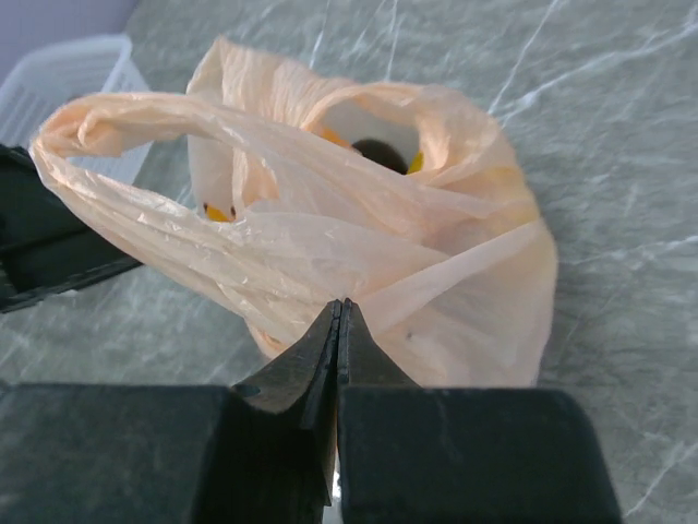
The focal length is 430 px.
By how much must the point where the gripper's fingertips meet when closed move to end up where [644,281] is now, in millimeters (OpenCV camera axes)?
(206, -4, 149)

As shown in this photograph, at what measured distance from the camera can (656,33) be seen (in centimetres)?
36.5

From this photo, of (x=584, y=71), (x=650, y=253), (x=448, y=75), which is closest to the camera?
(x=650, y=253)

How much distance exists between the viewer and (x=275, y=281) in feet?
0.574

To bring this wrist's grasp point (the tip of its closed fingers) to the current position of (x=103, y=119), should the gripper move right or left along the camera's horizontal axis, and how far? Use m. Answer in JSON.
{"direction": "left", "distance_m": 0.099}

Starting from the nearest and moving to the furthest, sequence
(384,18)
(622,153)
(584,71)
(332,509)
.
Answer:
(332,509), (622,153), (584,71), (384,18)

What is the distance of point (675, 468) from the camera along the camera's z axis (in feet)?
0.834

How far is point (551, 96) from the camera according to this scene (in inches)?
14.97

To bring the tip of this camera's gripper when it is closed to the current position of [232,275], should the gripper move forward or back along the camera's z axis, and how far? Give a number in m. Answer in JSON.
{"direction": "forward", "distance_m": 0.029}

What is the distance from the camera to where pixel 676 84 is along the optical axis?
0.341 m

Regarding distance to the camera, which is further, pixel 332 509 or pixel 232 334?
pixel 232 334

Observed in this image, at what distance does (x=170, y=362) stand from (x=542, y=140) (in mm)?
412

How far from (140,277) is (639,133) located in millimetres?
520

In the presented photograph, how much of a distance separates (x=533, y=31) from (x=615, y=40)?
0.075 m

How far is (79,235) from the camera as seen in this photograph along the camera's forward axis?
19.9 cm

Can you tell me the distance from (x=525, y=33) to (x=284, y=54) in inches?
11.73

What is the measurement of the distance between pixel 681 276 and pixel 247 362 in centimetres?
35.2

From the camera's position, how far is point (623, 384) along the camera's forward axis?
280mm

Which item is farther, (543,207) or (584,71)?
(584,71)

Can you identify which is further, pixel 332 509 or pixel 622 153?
pixel 622 153

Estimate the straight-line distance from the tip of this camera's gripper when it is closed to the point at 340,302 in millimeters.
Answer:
7

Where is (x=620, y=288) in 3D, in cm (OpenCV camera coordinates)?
(18.6, 2.0, 30.2)

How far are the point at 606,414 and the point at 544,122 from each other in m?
0.241

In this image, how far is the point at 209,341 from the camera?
42.4 centimetres

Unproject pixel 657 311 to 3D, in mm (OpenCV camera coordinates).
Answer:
(203, 35, 288)

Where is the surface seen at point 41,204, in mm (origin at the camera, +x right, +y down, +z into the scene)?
(-144, -25, 193)

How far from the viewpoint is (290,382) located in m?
0.080
